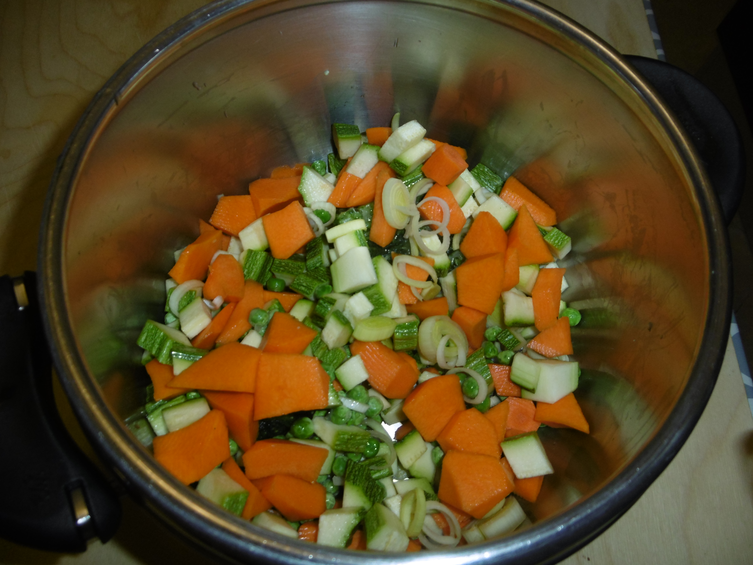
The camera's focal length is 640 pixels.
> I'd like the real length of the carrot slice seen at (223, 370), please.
3.5 cm
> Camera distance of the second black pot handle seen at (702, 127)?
25.8 cm
